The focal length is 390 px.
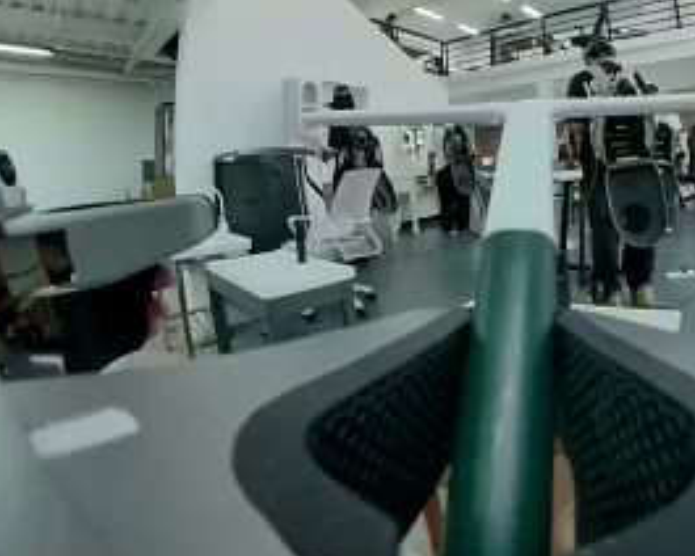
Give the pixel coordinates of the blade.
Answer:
(536, 114)

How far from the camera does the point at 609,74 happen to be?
4.754 feet

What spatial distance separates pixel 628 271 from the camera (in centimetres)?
186.2

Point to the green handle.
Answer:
(502, 428)

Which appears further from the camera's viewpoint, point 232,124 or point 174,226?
point 232,124

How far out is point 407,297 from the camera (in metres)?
2.730

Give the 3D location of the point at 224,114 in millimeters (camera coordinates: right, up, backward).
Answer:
(-1173, 1355, -3529)

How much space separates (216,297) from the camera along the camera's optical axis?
2.040 metres

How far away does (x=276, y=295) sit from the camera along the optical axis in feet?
5.064

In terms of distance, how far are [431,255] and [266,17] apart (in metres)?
2.872

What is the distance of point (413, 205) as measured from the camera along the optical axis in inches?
198.13

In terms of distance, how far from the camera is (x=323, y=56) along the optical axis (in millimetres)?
4122

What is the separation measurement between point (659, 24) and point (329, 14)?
5.127 m

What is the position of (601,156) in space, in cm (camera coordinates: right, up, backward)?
(120.7, 52.8, -158.5)

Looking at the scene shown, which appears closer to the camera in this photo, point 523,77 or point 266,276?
point 266,276

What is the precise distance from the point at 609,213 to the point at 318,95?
10.941 feet

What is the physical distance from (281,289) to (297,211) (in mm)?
1482

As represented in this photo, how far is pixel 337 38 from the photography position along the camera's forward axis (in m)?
4.161

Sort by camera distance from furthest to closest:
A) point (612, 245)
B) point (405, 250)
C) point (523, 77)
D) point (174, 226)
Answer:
point (523, 77) → point (405, 250) → point (612, 245) → point (174, 226)
